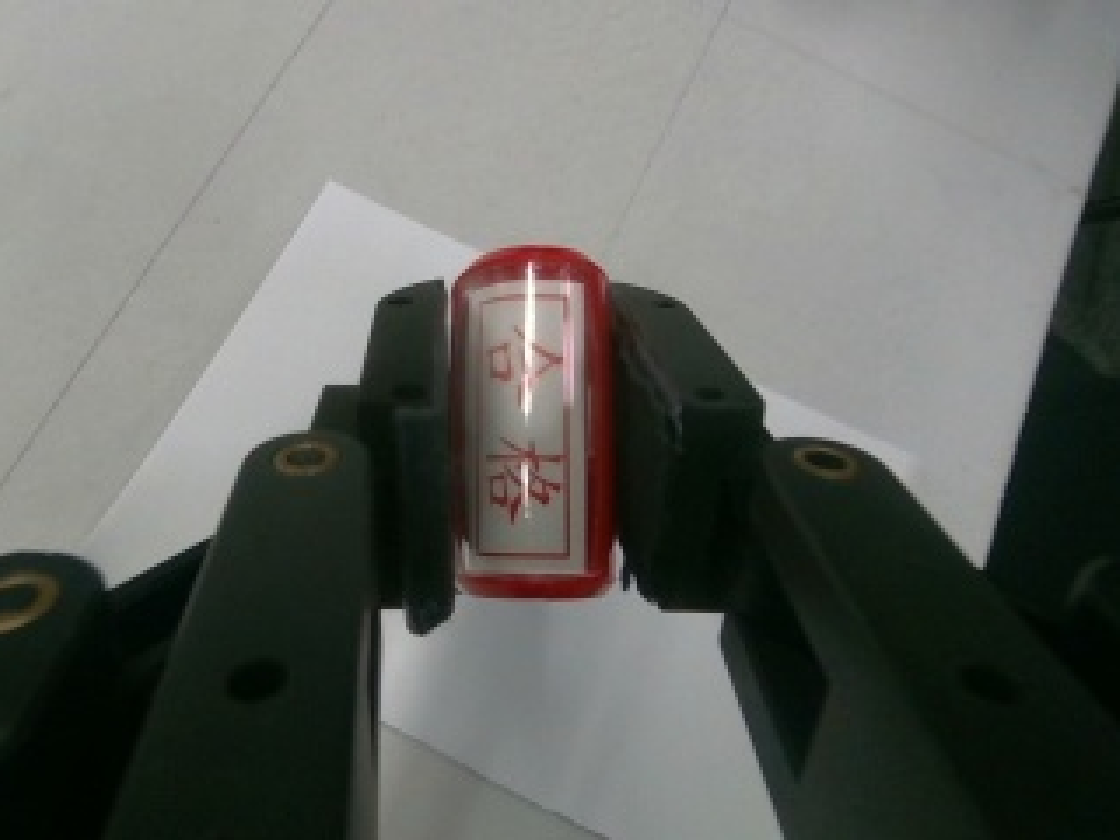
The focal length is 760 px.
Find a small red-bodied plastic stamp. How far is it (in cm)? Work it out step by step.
Pixel: (530, 320)
Edges: (533, 246), (533, 596)
Apparent size = 596 - 246 = 350 px
True size ≈ 4.7 cm
Distance = focal length · true size / apparent size = 760 · 4.7 / 350 = 10.2 cm
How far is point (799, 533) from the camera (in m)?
0.070
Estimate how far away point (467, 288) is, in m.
0.105
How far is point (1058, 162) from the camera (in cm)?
20.4
